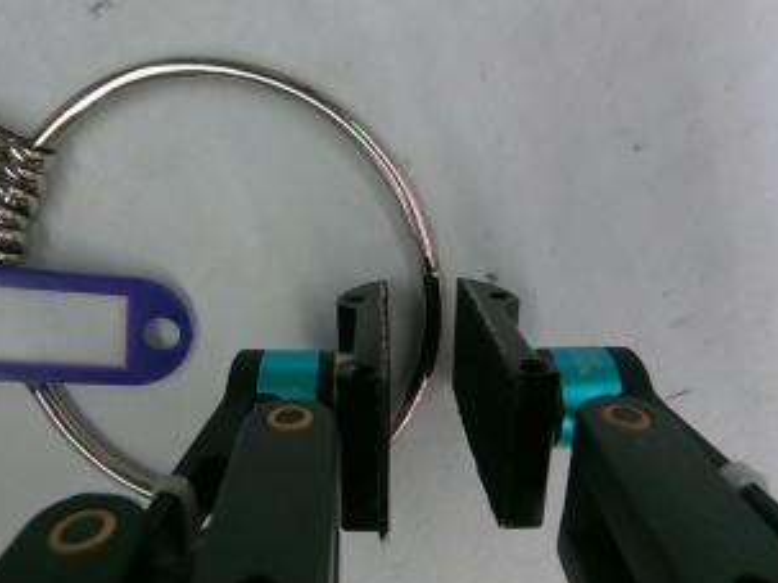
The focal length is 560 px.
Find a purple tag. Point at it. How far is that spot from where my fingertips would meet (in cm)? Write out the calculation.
Where the fingertips would meet: at (407, 340), depth ≈ 11.2 cm
Purple tag: at (39, 322), depth ≈ 10.3 cm
Ahead = object depth − fingertip depth = 10.3 − 11.2 = -0.9 cm
Right of the fingertips ≈ -6.9 cm
Down from the fingertips ≈ -0.4 cm
Distance = √(ahead² + right² + down²) = √((-0.9)² + (-6.9)² + (-0.4)²) = 7.0 cm
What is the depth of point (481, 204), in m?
0.104
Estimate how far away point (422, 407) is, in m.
0.112
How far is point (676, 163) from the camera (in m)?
0.101
